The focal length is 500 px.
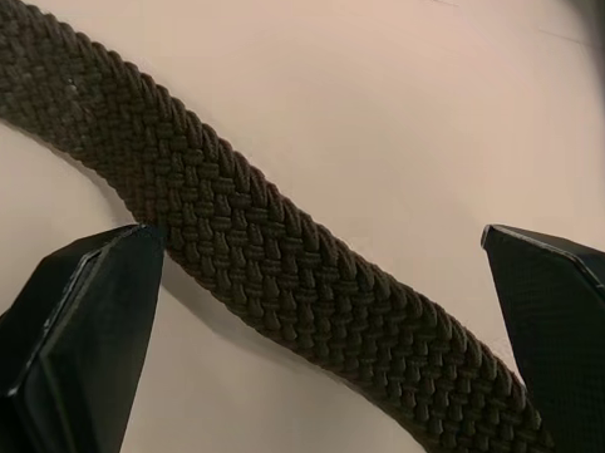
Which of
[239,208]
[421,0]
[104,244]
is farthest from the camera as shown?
[421,0]

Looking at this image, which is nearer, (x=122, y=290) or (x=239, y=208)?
(x=122, y=290)

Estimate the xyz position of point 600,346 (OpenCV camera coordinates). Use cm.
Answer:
(3.9, 1.6, 6.5)

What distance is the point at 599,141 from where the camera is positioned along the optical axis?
175 millimetres

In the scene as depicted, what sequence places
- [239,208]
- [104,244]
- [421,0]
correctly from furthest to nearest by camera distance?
1. [421,0]
2. [239,208]
3. [104,244]

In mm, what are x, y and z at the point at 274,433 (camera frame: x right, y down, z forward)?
(-7, 48, 114)

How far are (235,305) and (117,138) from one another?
50 millimetres

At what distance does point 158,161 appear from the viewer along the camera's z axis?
0.378ft

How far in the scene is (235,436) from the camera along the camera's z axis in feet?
0.366

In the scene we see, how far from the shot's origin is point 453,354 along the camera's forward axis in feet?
0.394

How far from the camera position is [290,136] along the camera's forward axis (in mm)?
140

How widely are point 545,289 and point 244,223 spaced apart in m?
0.064

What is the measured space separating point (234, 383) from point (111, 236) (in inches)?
2.03

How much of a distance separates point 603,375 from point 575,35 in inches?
6.67

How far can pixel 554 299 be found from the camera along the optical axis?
0.076 meters

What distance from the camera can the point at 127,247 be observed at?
8.2 centimetres

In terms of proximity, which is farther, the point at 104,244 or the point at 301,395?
the point at 301,395

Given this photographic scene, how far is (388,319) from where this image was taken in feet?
0.390

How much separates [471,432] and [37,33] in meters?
0.146

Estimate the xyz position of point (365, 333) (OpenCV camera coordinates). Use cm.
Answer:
(1.5, 2.6, 11.8)

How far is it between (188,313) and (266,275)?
0.069 ft

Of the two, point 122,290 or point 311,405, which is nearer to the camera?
point 122,290

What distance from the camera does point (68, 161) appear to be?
0.124 metres
